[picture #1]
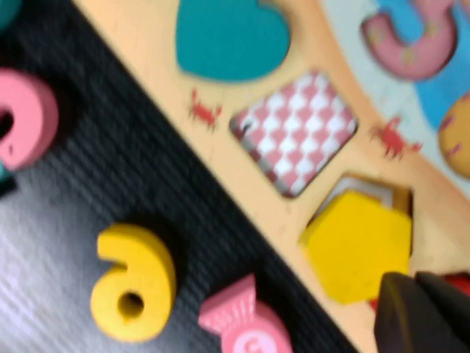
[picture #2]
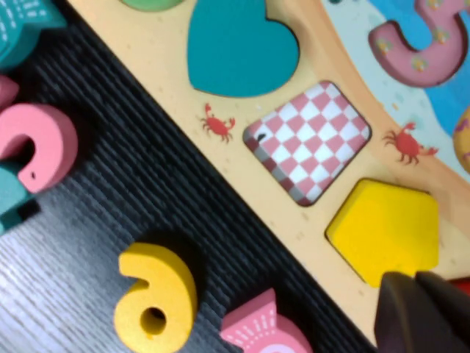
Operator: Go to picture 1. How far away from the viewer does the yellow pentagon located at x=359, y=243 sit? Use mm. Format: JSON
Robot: {"result_mm": 145}
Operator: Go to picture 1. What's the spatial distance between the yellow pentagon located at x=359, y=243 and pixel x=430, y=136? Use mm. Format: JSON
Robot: {"result_mm": 41}
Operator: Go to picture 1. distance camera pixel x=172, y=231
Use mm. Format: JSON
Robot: {"result_mm": 158}
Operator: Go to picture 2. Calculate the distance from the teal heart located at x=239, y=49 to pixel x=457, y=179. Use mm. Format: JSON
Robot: {"result_mm": 82}
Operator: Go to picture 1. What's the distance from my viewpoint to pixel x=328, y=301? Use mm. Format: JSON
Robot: {"result_mm": 160}
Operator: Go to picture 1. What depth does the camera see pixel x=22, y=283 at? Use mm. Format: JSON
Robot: {"result_mm": 163}
